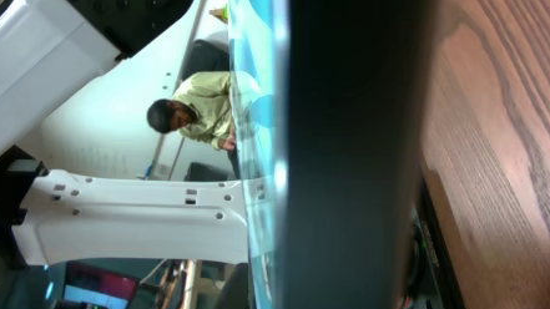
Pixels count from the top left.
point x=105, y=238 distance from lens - 30.6 centimetres.
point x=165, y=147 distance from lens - 291.1 centimetres.
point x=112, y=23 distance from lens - 19.5 centimetres.
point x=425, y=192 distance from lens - 41.7 centimetres.
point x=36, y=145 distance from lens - 289.0 centimetres.
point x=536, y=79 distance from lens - 32.2 centimetres.
